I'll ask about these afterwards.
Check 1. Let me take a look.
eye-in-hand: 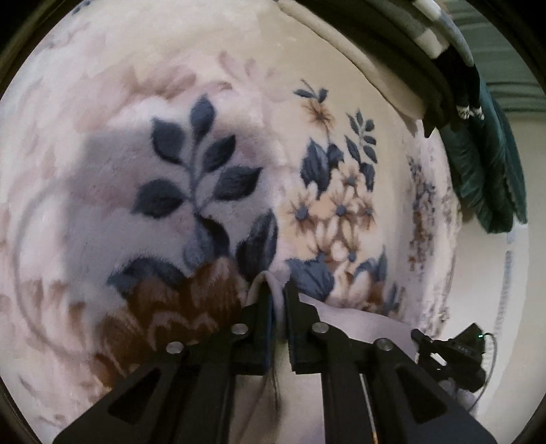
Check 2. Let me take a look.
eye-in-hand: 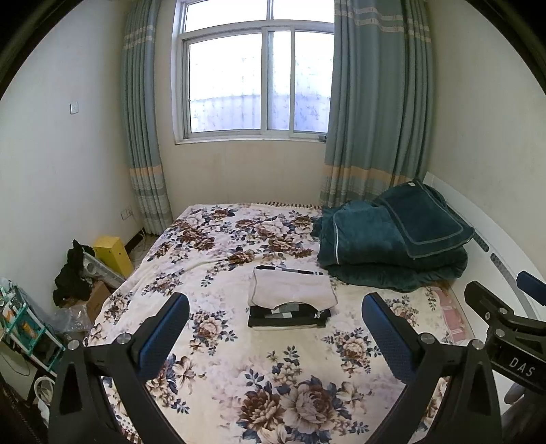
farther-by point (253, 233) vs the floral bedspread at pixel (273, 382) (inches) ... 24.9
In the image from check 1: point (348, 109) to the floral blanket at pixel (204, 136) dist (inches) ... 5.6
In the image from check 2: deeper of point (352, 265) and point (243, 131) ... point (243, 131)
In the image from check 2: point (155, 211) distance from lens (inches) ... 64.1
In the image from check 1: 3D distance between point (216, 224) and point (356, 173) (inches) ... 5.1
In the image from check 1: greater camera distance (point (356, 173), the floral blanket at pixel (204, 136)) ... point (356, 173)
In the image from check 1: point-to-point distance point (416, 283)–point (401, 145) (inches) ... 9.0
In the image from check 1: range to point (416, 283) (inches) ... 11.6
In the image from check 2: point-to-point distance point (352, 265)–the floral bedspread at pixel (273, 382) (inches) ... 21.8
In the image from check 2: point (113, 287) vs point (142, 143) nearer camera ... point (113, 287)
